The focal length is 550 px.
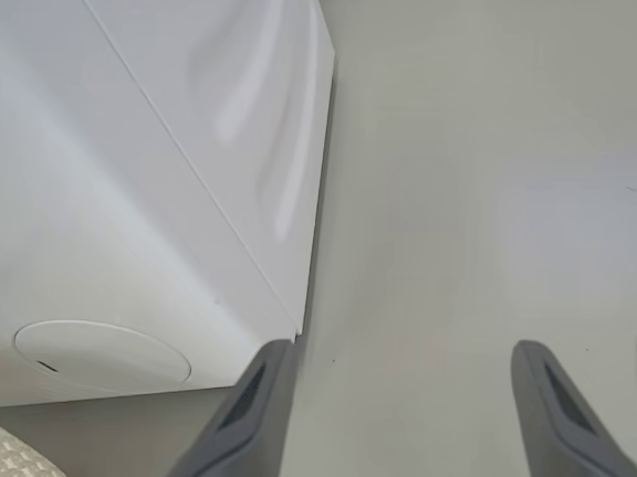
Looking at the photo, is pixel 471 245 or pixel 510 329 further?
pixel 471 245

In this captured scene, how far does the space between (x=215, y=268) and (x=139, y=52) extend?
114 millimetres

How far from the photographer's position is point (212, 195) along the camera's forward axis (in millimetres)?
313

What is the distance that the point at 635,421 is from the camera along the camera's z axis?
304mm

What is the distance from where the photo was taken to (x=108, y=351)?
14.47 inches

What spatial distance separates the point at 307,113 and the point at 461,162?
14.6 centimetres

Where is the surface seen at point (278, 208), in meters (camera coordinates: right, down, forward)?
(-0.028, -0.021, 0.402)

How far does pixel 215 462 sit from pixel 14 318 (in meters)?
0.313

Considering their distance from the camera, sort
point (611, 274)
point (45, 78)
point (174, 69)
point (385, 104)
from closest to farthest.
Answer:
1. point (45, 78)
2. point (174, 69)
3. point (611, 274)
4. point (385, 104)

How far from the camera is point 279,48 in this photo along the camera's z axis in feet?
1.452

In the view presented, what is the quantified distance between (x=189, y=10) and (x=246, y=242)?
133 mm

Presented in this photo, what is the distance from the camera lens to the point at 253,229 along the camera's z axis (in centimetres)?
35.6

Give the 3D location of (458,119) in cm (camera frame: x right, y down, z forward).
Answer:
(13.5, -11.4, 51.8)

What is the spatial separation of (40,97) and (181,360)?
0.680ft

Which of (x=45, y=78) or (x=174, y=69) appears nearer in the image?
(x=45, y=78)

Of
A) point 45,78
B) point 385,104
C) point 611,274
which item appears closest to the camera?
point 45,78

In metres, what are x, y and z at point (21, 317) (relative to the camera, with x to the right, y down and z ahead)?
(-0.174, 0.047, 0.339)

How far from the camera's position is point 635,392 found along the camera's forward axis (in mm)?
313

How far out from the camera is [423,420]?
0.353 metres

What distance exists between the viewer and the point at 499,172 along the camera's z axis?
18.09 inches

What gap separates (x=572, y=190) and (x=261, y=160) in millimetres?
245

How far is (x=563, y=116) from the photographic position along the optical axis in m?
0.473

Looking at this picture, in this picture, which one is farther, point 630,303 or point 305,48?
point 305,48
